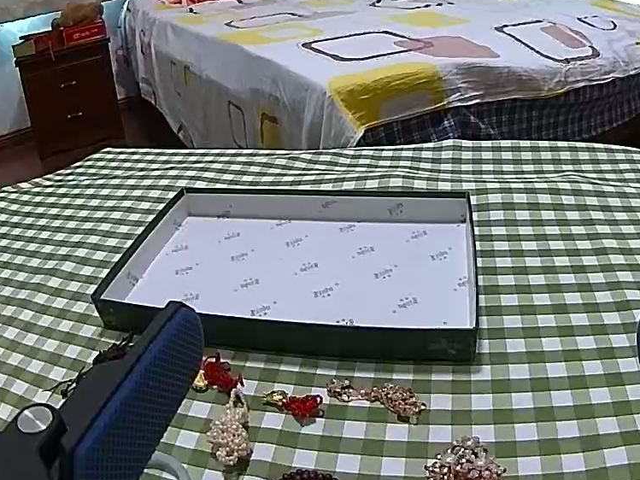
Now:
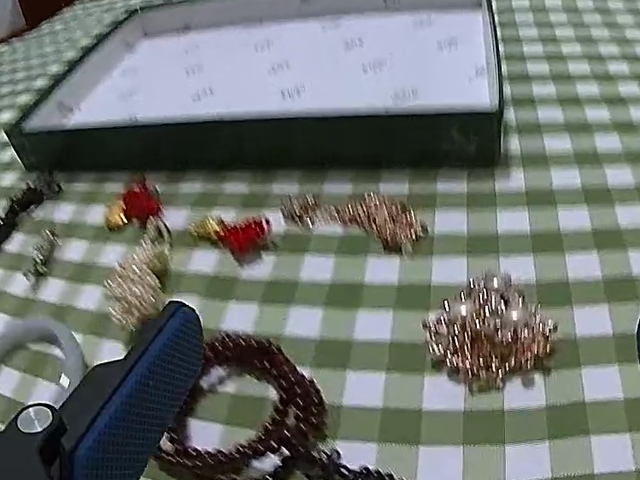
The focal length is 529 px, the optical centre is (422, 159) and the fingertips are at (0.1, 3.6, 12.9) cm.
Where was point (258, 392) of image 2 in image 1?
out of view
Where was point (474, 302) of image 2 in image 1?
[456, 454]
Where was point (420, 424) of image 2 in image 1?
out of view
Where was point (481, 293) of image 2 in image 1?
[460, 448]
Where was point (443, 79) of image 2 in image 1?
[434, 288]
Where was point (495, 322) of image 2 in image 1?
[468, 466]
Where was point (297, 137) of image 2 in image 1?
[332, 337]
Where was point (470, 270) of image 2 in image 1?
[453, 434]
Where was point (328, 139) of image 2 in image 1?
[354, 340]
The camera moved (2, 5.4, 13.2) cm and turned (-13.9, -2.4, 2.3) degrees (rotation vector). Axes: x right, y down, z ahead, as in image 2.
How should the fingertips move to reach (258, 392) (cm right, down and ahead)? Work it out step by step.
In image 1: out of view, so can't triangulate
Depth by eye ≈ 17.9 cm
Right of the camera ≈ -6.2 cm
Down from the camera ≈ 8.8 cm
From the fingertips = (right, down, depth) - fingertips = (-6.2, 8.8, 17.9) - (0.1, 3.6, 12.9) = (-6.3, 5.2, 5.0) cm
Would the fingertips close on that exact spot? no
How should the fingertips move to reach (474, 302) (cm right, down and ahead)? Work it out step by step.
In image 1: (456, 454)
Lens distortion: too large to triangulate
Depth by eye ≈ 19.5 cm
Right of the camera ≈ 2.0 cm
Down from the camera ≈ 5.5 cm
From the fingertips = (right, down, depth) - fingertips = (2.0, 5.5, 19.5) - (0.1, 3.6, 12.9) = (1.9, 1.9, 6.6) cm
Would the fingertips close on that exact spot? no
